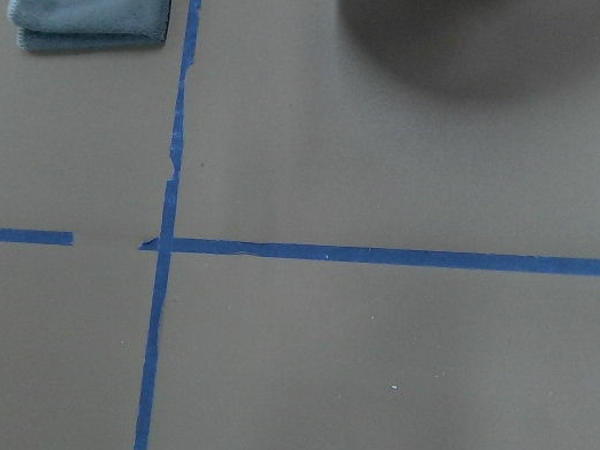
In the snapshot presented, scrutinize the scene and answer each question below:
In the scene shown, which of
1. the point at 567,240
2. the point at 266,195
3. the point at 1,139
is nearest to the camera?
the point at 567,240

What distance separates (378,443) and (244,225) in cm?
16.2

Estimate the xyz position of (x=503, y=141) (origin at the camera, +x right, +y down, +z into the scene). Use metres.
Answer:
(0.128, -0.053, 0.334)

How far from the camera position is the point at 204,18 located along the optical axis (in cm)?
38.8

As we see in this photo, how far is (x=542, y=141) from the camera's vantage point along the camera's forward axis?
12.96 inches

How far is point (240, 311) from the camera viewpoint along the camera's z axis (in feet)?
1.147

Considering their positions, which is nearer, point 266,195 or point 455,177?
point 455,177

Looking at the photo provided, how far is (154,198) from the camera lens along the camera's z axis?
14.71 inches

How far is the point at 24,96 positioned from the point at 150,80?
0.346 ft

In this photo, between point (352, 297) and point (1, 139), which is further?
point (1, 139)

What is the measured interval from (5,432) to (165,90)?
0.876 ft

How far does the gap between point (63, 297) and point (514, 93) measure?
13.24 inches

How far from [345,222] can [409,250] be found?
0.147ft

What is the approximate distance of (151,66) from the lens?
39.0 centimetres

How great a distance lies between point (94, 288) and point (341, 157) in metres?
0.196

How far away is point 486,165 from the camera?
333mm

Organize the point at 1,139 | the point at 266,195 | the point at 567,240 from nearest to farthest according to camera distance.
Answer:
the point at 567,240, the point at 266,195, the point at 1,139

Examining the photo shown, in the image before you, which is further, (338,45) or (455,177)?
(338,45)

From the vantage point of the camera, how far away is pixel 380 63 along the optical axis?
0.357 m

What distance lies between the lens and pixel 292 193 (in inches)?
13.97

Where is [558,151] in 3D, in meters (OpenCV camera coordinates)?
(0.159, -0.045, 0.327)

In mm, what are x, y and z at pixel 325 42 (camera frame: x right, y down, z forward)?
(17, -127, 367)

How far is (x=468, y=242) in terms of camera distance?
1.078 ft
